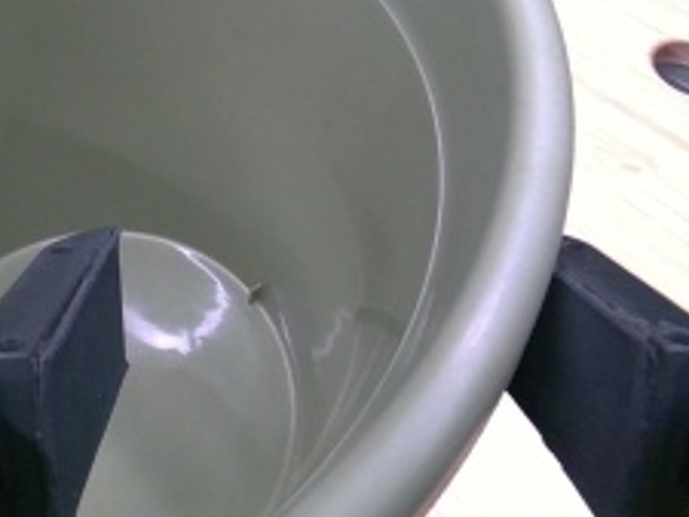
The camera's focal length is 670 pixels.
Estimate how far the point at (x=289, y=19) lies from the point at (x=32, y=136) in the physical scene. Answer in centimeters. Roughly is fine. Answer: It comes to 9 cm.
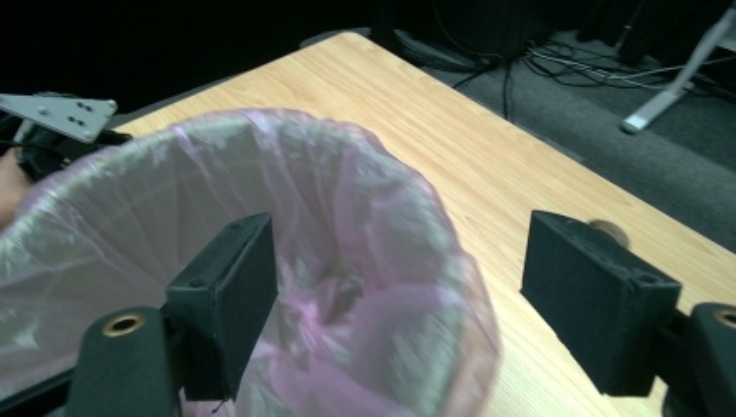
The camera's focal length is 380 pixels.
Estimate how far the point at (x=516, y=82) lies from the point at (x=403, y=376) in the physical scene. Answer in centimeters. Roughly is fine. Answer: It comes to 185 cm.
